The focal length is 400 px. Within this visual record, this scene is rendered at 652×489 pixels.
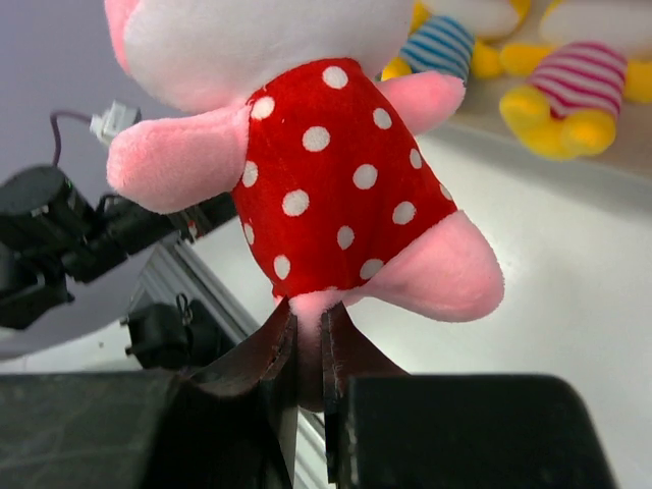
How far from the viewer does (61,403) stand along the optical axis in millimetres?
33

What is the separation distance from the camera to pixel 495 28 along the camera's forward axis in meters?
0.407

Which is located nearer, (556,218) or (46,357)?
(556,218)

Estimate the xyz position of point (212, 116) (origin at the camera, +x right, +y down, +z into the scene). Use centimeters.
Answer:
(-3.5, -4.0, 12.3)

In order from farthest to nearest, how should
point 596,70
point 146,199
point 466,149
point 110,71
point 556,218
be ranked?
point 110,71 > point 466,149 > point 556,218 > point 596,70 > point 146,199

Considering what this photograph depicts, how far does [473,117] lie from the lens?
1.446 ft

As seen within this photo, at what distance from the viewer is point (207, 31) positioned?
0.113 metres

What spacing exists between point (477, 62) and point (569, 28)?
0.094 meters

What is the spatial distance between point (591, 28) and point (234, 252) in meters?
0.561

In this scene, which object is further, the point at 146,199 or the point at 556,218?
the point at 556,218

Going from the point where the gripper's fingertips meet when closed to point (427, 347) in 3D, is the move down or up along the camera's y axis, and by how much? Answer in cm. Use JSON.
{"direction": "down", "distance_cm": 9.8}

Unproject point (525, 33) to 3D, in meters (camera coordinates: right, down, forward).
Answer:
(0.203, -0.220, 0.409)

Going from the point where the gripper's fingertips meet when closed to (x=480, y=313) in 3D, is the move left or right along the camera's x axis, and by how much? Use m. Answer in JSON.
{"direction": "right", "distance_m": 0.057}

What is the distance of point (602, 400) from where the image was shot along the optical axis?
0.365m

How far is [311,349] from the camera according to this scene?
0.378 feet

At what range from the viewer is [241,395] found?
0.132 feet

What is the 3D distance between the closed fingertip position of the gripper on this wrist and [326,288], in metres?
0.024

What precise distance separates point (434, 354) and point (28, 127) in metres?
0.664

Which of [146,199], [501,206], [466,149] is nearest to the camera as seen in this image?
[146,199]

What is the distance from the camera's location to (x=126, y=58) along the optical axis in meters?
0.117

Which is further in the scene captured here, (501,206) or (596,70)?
(501,206)

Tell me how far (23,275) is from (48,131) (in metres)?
0.353

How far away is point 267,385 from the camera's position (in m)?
0.065

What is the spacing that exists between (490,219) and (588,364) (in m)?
0.178

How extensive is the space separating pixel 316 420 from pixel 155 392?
0.020m

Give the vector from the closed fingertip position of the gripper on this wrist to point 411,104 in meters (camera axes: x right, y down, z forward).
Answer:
(0.037, -0.074, 0.006)

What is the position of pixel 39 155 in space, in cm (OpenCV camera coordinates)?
(-45.5, -14.5, 62.7)
